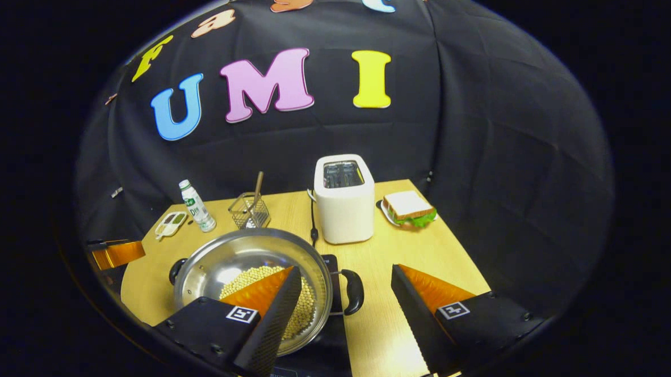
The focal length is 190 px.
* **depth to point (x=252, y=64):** 51 centimeters
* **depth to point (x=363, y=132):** 74 centimeters
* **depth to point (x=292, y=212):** 58 centimeters
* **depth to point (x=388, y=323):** 22 centimeters
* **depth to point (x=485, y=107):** 47 centimeters
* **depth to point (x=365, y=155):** 79 centimeters
